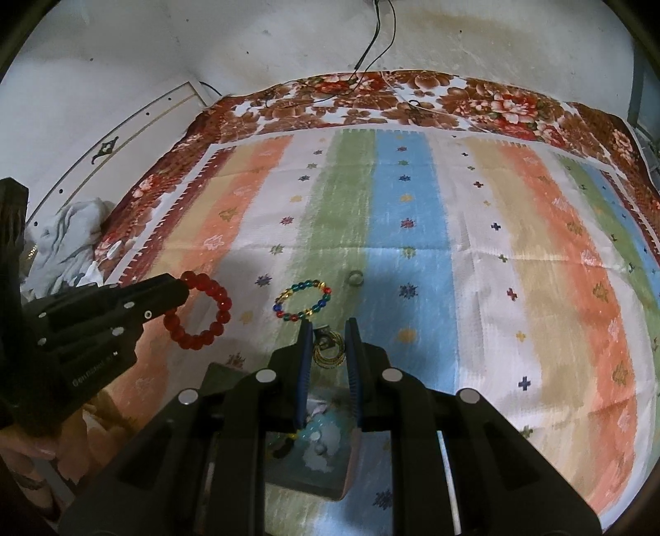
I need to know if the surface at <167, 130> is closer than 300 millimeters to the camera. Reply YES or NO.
NO
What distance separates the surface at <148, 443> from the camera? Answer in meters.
0.042 meters.
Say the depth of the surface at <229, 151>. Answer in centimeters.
Close to 66.4 centimeters.
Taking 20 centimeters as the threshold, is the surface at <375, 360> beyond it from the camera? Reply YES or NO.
NO
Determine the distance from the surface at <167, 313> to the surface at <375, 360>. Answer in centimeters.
Approximately 14.1 centimeters.
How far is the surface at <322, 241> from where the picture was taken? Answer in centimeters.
Approximately 37.1 centimeters.
